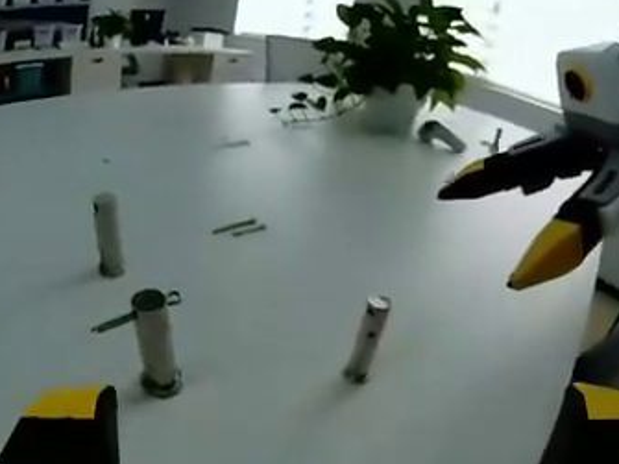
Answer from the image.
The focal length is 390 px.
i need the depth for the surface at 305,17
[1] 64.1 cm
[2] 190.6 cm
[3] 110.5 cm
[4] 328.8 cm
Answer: 4
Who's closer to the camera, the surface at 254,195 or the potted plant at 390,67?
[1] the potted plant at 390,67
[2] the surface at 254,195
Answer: 2
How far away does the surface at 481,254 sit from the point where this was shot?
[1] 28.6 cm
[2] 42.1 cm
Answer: 2
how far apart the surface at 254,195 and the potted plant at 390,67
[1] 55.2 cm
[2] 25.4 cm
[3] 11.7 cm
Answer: 1
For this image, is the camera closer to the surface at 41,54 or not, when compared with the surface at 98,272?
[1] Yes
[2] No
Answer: 2
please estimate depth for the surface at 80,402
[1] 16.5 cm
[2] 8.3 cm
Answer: 2
